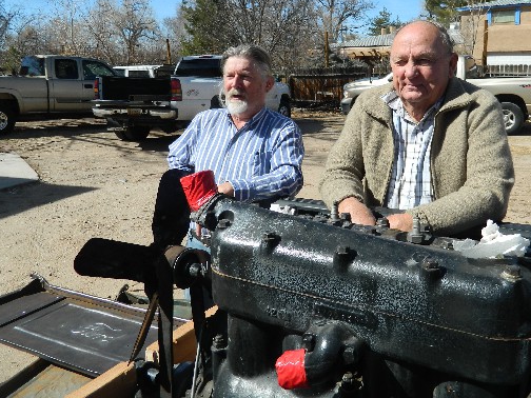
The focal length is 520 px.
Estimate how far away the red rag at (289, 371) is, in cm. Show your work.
Edges: (291, 349), (291, 389)
Physical span ~ 7.2 cm
Span in pixels = 389 - 349 = 40 px
Depth = focal length * physical span / span in pixels = 520 * 7.2 / 40 = 93.6 cm
